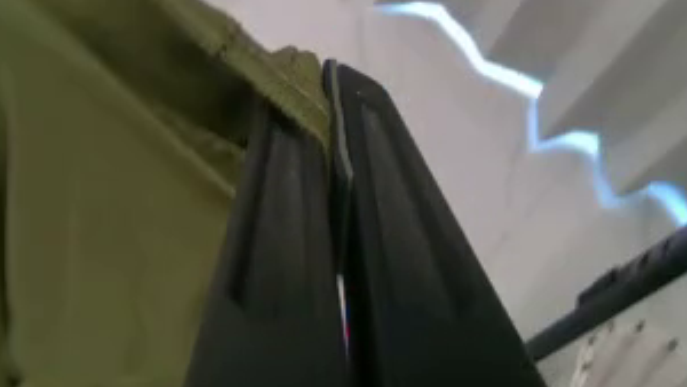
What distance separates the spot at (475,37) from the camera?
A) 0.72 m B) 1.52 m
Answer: B
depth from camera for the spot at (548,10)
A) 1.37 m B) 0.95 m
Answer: A
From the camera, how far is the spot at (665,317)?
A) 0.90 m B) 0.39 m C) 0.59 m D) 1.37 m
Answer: D
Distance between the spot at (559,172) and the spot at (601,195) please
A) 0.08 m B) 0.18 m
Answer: A
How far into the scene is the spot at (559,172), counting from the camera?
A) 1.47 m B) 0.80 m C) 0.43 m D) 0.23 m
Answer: A
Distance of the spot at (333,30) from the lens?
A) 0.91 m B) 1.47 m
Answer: B
